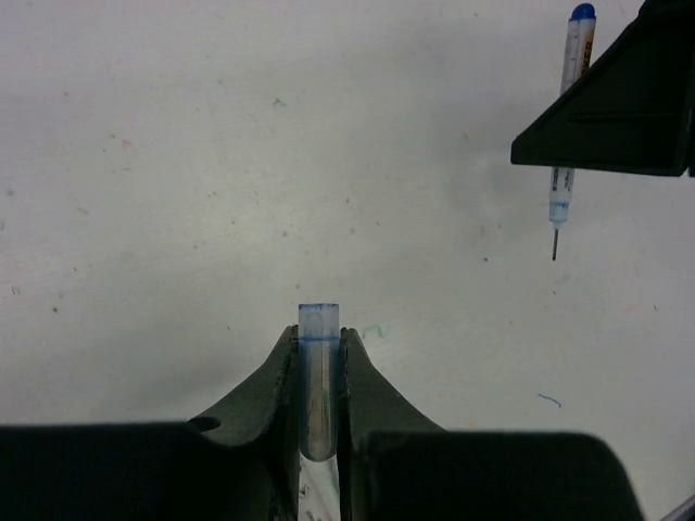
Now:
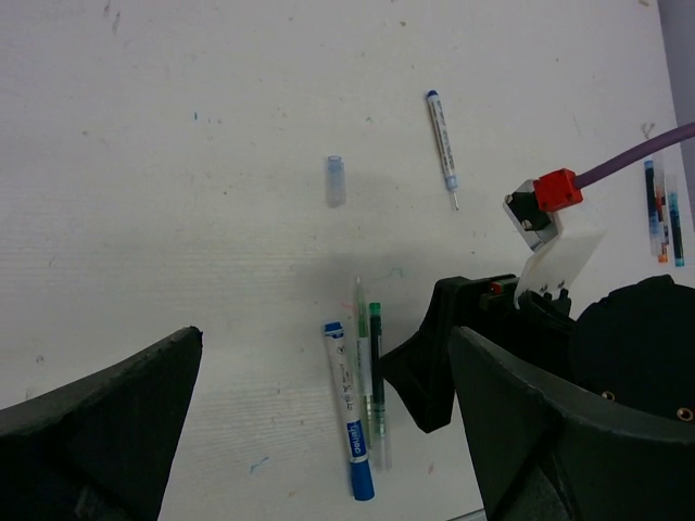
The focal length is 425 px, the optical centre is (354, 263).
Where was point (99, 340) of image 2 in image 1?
out of view
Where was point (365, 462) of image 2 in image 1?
out of view
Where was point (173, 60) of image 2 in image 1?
out of view
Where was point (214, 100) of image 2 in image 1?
out of view
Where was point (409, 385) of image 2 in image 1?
moved
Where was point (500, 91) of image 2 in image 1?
out of view
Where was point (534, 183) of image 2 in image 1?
moved
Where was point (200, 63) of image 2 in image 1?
out of view
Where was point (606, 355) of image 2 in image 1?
moved
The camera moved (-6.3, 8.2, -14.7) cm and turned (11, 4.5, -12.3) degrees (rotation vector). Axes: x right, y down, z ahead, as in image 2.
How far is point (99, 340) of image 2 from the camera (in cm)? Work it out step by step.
In image 1: out of view, so can't triangulate
Estimated depth ~ 27.7 cm
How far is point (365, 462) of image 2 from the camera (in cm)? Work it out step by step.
In image 1: out of view, so can't triangulate
Estimated depth ~ 33.6 cm
